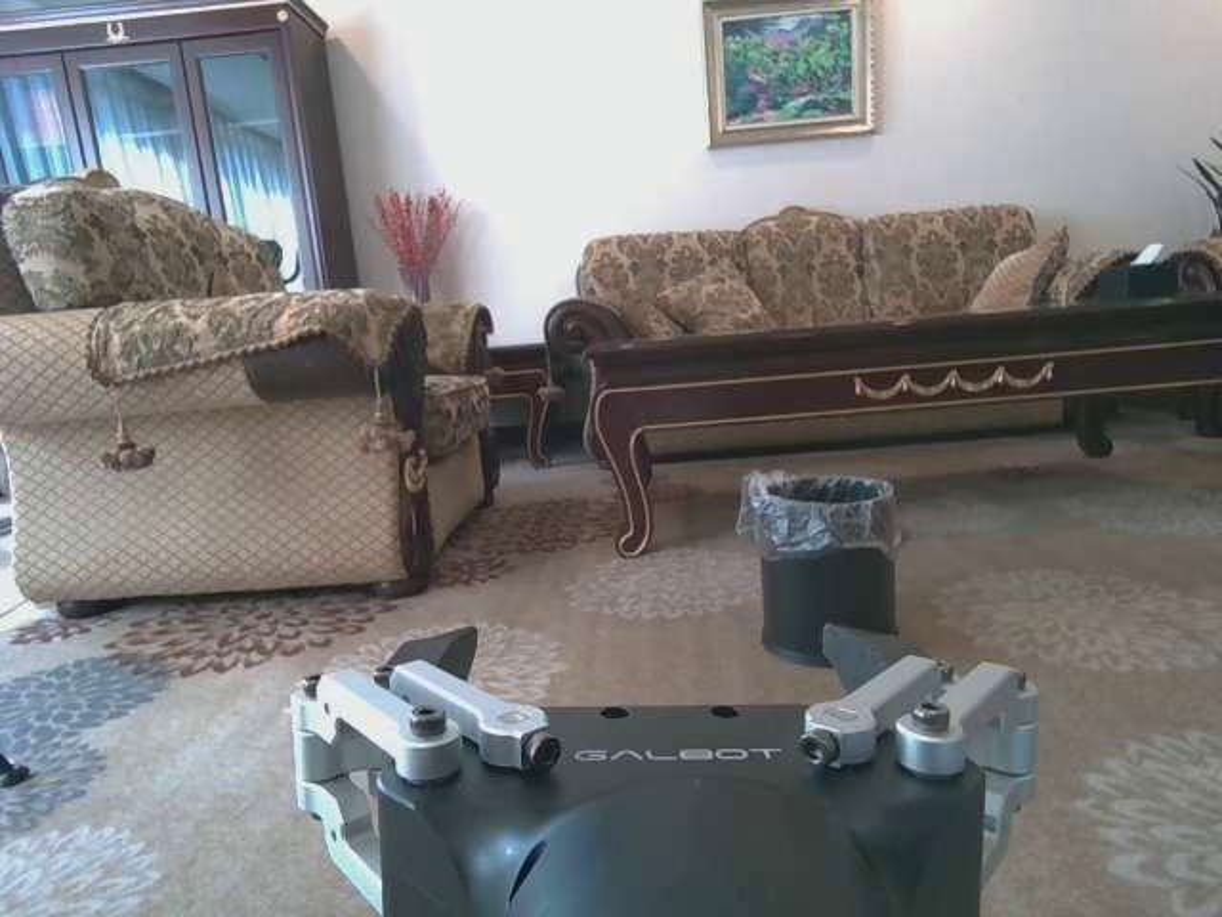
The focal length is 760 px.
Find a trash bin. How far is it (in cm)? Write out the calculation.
Pixel: (825, 533)
Edges: (763, 568), (893, 571)
Apparent size = √((893 - 763)² + (571 - 568)²) = 130 px
Real size ≈ 19.8 cm
Depth = focal length × real size / apparent size = 760 × 19.8 / 130 = 115.8 cm
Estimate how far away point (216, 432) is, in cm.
156.8
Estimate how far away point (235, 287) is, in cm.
207.6
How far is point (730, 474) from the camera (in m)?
2.67
